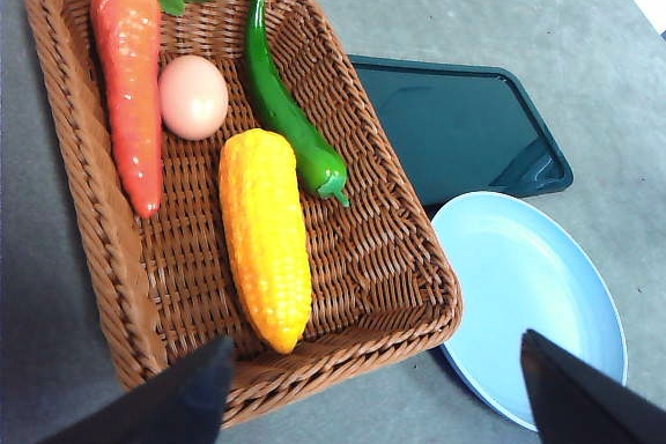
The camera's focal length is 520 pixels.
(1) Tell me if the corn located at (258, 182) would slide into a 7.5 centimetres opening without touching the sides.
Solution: yes
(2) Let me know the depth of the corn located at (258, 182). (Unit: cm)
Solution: Close to 30.6 centimetres.
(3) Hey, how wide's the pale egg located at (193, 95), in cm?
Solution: Probably around 4.0 centimetres.
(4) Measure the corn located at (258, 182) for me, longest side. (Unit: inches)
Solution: Maybe 5.3 inches.
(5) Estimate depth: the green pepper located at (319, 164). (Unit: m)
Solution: Approximately 0.349 metres.
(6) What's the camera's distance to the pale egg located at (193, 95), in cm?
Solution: I'd say 32.6 centimetres.
